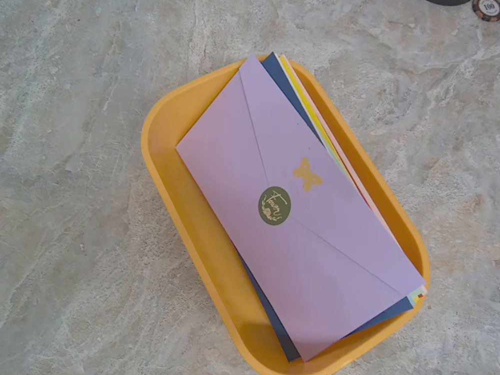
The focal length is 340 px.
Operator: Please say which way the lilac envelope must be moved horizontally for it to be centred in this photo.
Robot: left
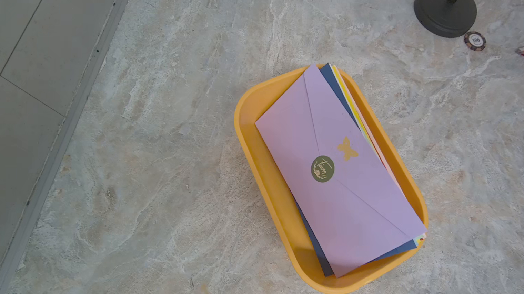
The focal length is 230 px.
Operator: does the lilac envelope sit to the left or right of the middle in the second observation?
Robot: right
